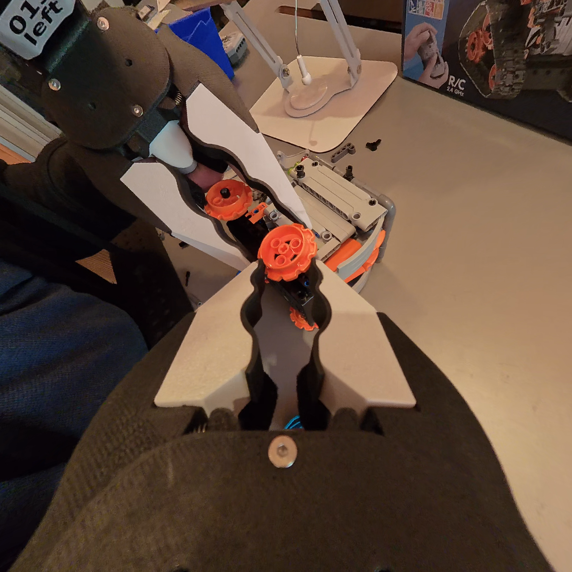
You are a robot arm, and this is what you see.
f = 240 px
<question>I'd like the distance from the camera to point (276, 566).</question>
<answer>approximately 1.4 inches</answer>
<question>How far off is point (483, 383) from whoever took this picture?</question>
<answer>approximately 7.5 inches</answer>
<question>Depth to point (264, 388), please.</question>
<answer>approximately 10.2 inches</answer>
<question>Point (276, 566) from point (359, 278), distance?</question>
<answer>approximately 8.5 inches</answer>
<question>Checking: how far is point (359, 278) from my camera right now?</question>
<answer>approximately 9.2 inches</answer>
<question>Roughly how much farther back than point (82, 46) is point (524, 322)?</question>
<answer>approximately 2.7 inches</answer>
